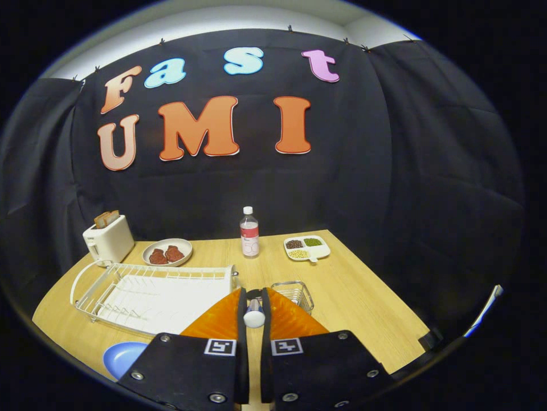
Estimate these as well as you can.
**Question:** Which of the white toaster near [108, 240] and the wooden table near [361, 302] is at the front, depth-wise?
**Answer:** Should be the wooden table.

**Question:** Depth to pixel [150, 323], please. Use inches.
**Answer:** Close to 10.2 inches.

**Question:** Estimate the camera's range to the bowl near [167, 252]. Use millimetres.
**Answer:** Around 572 millimetres.

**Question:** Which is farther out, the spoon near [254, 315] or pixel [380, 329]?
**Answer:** Pixel [380, 329] is further.

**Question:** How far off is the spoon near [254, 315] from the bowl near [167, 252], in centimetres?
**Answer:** approx 61.5 centimetres

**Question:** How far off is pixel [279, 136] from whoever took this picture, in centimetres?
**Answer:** About 71.7 centimetres from the camera.

